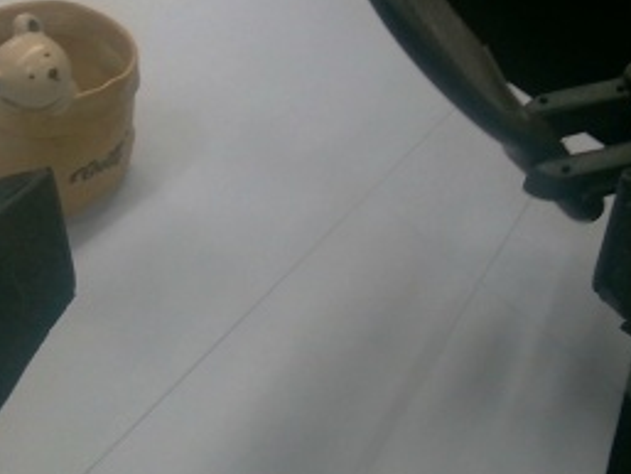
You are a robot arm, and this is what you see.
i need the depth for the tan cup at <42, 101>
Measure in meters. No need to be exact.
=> About 0.20 meters.
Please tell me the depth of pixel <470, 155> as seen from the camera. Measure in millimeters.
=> Pixel <470, 155> sits about 425 millimeters away.
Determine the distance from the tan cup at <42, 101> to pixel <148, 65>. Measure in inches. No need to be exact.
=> It comes to 7 inches.
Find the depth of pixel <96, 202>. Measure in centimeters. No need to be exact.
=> It's 29 centimeters away.
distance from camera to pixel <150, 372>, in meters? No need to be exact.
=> I'd estimate 0.24 meters.
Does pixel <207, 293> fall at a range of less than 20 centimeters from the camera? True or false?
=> False
